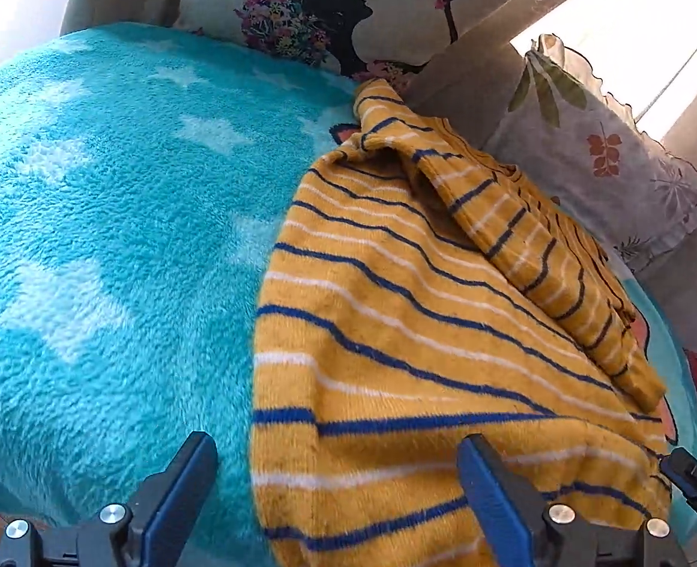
[request] Which is farther away in this picture, pixel [153, 136] or pixel [523, 242]?
A: pixel [523, 242] B: pixel [153, 136]
[reply] A: pixel [523, 242]
[request] How much distance separates the camera from pixel [154, 84]?
A: 26 cm B: 40 cm C: 16 cm
[reply] A: 26 cm
[request] Distance from camera: which is greater, pixel [387, 42] or pixel [202, 87]?
A: pixel [202, 87] B: pixel [387, 42]
[reply] B: pixel [387, 42]
